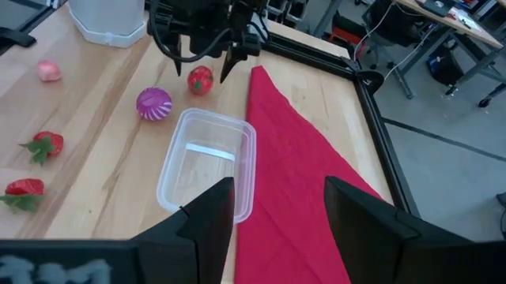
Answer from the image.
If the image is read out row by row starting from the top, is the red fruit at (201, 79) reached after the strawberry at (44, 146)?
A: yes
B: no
B: no
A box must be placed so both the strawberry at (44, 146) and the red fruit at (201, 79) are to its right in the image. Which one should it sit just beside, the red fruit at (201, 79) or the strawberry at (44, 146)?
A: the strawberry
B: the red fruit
A: the strawberry
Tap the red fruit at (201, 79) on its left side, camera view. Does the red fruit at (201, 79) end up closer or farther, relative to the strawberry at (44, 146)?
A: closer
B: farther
B: farther
